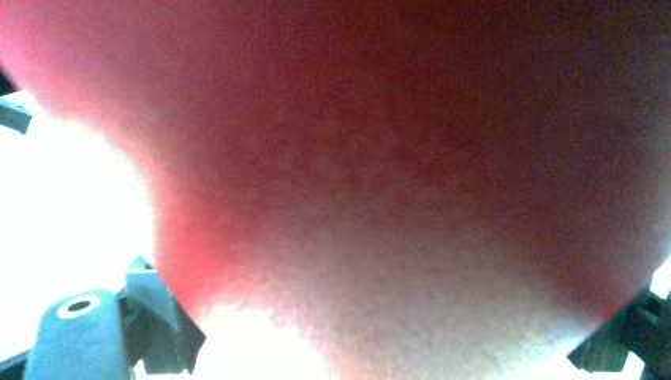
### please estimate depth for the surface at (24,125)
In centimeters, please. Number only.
30.6

